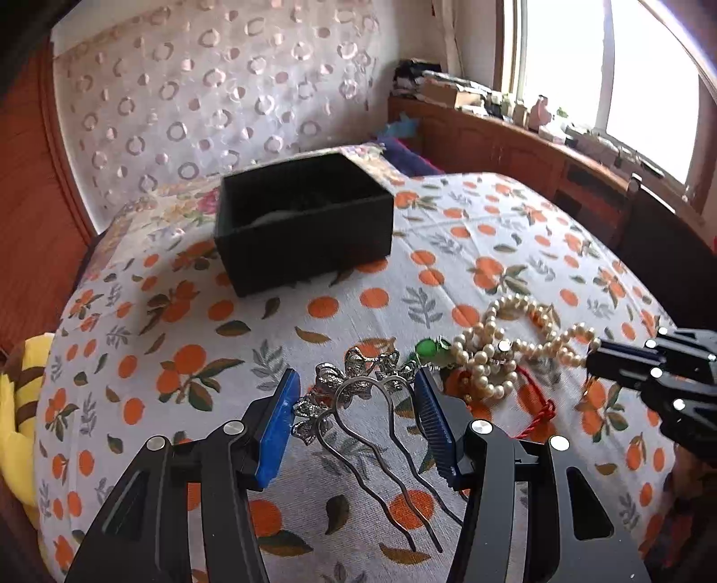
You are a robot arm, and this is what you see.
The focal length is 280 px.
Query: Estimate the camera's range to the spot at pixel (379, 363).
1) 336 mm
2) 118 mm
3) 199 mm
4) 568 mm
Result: 2
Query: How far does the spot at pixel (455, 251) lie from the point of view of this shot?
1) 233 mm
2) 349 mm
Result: 1
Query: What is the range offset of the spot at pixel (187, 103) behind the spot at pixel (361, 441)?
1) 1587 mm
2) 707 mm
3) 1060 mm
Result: 3
